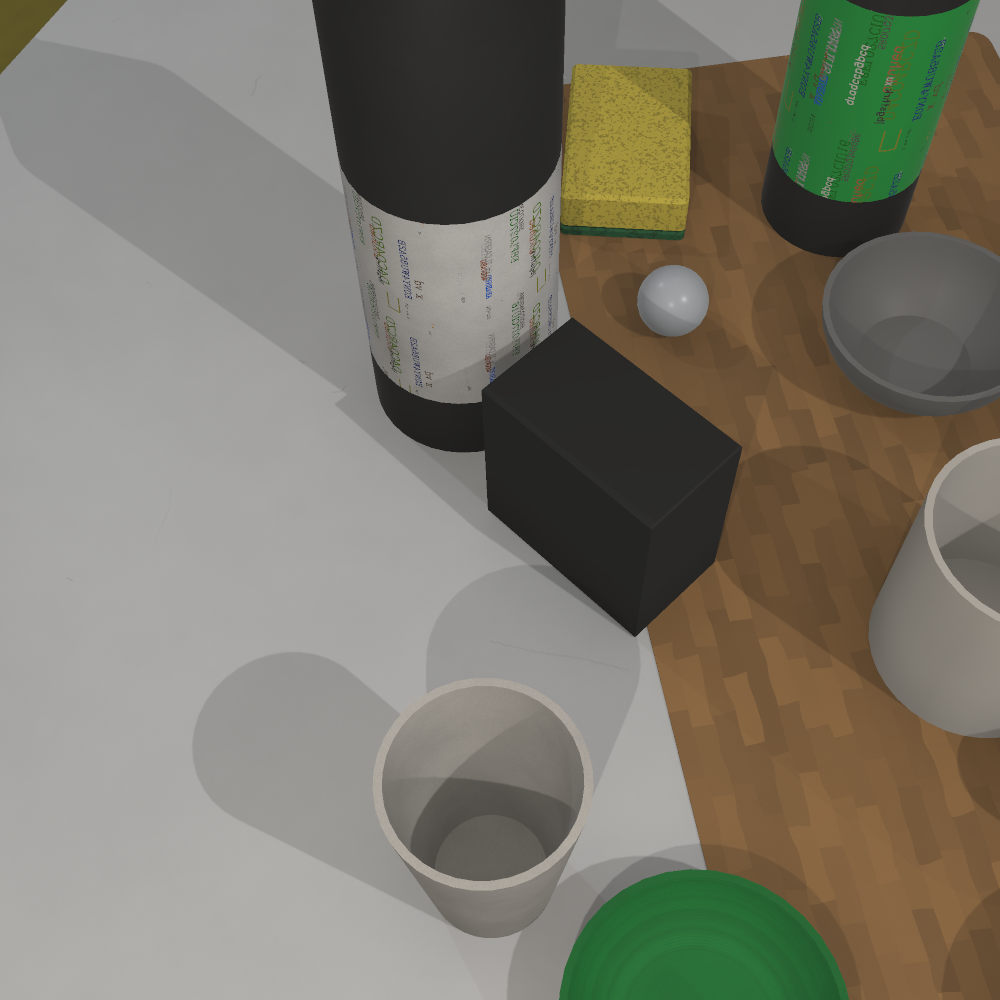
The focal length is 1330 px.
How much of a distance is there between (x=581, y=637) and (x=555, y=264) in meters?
0.161

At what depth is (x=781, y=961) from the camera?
19.56 inches

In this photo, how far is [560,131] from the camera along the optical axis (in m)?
0.505

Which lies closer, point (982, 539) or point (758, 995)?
point (758, 995)

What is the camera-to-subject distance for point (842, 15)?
22.58 inches

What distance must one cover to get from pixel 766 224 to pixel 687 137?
0.062 meters

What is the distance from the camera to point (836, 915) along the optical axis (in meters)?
0.516

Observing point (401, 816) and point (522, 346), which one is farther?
point (522, 346)

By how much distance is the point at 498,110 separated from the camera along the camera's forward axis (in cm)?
45.8

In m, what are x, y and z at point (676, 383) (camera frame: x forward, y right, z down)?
(0.649, 0.086, -0.057)

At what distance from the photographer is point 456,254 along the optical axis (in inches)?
20.20

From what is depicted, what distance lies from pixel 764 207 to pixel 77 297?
36.1 cm

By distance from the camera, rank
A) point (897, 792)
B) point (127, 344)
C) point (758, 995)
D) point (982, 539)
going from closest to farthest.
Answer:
point (758, 995)
point (897, 792)
point (982, 539)
point (127, 344)

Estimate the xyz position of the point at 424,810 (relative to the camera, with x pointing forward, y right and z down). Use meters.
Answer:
(0.496, -0.028, 0.116)

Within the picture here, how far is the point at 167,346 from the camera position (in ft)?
2.192

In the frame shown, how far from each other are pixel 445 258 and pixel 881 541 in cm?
23.9

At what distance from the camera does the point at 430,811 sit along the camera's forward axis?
0.503m
